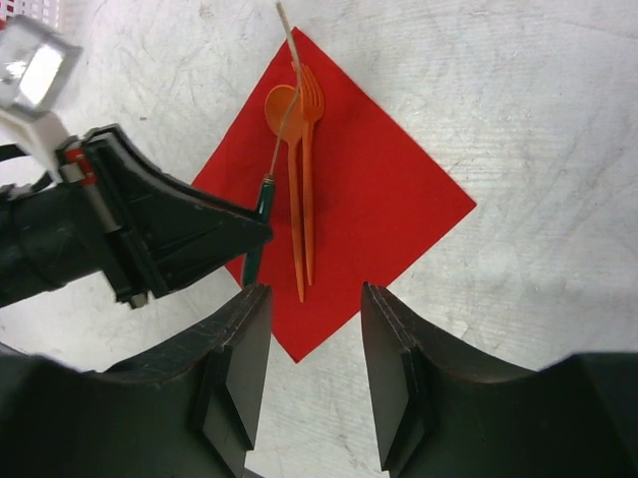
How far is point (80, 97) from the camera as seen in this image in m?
0.479

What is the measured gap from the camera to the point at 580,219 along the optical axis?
0.237 m

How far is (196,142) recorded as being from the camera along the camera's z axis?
389 millimetres

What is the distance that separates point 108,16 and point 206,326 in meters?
0.483

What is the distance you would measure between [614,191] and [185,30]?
0.379m

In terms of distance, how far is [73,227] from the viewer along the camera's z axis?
0.218 m

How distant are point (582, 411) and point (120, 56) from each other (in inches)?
20.31

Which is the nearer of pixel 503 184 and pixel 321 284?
pixel 503 184

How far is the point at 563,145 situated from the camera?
23.8 centimetres

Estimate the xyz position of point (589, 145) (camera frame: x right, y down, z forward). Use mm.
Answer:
(158, -54, 231)

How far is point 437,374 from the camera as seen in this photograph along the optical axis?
0.065 meters

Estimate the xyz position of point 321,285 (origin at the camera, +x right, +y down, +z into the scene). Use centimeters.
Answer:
(0.2, 3.8, 33.0)

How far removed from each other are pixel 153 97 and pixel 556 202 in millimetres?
383

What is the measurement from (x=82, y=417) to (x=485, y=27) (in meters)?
0.293

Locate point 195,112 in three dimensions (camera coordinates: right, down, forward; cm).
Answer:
(-11.9, -12.3, 38.6)

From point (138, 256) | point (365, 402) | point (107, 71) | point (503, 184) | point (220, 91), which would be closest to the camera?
point (138, 256)

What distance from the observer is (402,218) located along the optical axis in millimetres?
291

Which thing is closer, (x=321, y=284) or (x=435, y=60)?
(x=435, y=60)

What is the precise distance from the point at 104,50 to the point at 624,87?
49.0 cm

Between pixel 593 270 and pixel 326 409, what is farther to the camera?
pixel 326 409

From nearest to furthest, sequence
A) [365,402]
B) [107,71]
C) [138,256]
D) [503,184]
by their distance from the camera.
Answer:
[138,256] < [503,184] < [365,402] < [107,71]

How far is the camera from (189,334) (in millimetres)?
93

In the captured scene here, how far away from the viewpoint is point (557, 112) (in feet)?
0.781
